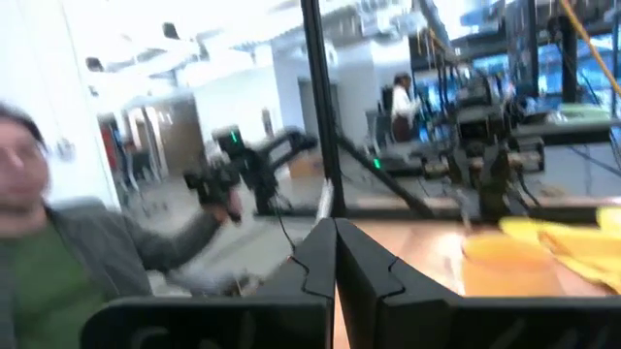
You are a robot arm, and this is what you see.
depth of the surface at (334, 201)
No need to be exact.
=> 80 centimetres
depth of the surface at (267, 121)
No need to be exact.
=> 471 centimetres
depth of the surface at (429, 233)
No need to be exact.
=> 65 centimetres
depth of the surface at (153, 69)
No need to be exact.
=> 426 centimetres
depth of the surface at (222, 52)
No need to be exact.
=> 445 centimetres
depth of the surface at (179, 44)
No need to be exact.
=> 397 centimetres
